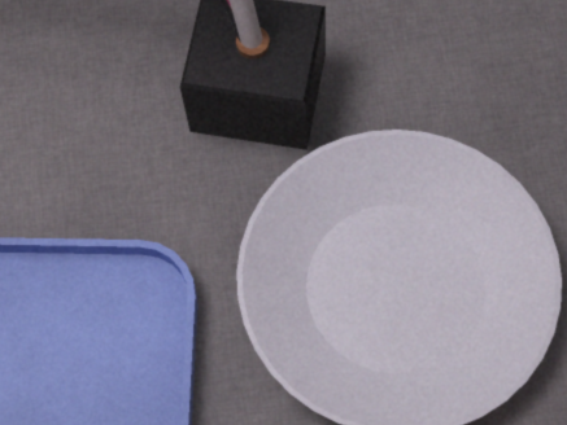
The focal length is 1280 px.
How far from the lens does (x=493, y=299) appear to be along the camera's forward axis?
710 millimetres

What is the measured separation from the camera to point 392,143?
72.9cm

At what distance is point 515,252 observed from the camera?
2.336 feet

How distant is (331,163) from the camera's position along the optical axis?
727mm

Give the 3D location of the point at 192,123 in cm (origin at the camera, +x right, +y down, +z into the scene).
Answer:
(-5.3, -5.2, 74.4)

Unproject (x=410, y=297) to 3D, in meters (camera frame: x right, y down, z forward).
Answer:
(0.070, 0.047, 0.714)

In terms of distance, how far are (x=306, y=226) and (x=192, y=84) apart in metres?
0.10

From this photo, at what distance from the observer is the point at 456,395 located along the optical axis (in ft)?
2.24

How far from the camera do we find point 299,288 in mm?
715

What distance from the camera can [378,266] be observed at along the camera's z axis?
0.72 m

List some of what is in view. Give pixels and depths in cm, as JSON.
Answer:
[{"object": "plate", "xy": [398, 283], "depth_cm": 71.7}]

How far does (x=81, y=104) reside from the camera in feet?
2.52
